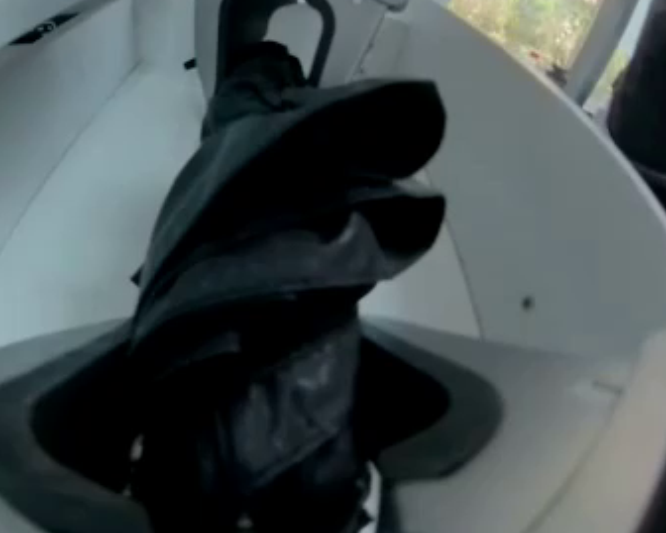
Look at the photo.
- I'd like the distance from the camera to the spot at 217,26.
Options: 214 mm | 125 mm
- 125 mm
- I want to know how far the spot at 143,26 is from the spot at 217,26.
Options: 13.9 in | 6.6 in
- 6.6 in
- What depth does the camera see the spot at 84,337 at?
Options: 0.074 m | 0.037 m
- 0.074 m
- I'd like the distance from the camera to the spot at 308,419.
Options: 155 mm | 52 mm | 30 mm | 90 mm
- 90 mm
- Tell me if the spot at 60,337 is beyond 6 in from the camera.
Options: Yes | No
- No
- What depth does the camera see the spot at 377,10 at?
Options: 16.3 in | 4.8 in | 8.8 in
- 4.8 in
